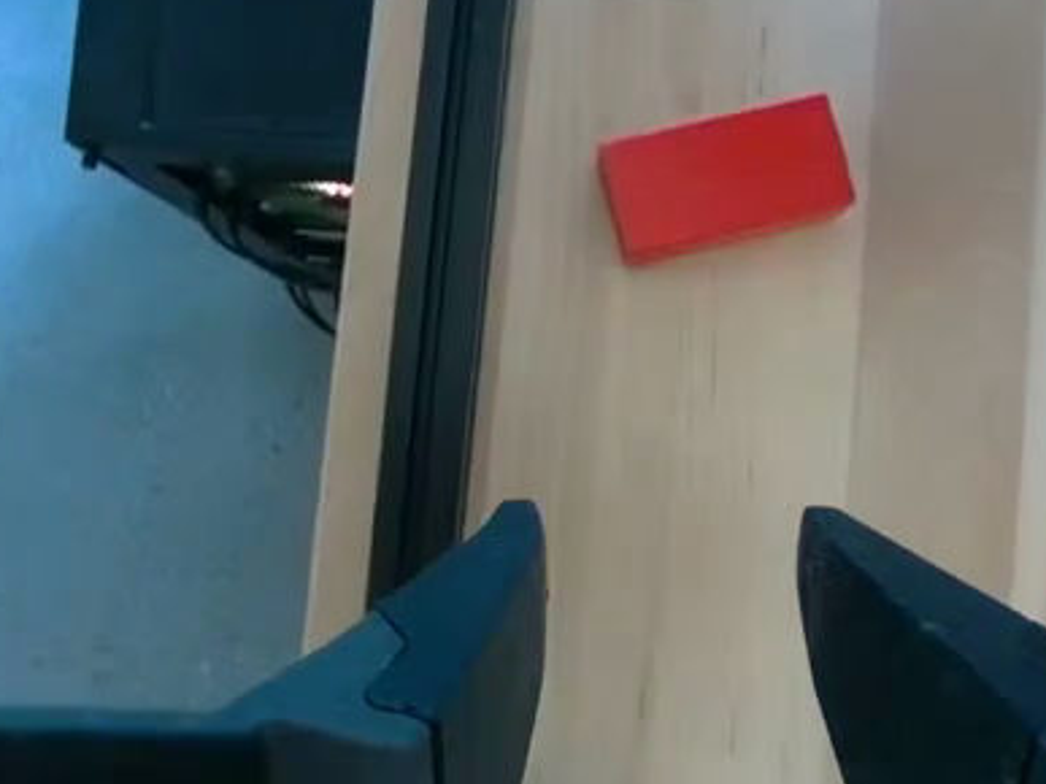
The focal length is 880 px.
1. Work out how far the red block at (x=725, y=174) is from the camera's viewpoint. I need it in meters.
Roughly 0.220 m.
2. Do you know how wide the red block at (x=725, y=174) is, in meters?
Roughly 0.032 m.
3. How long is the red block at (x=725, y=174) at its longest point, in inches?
Roughly 2.5 in.
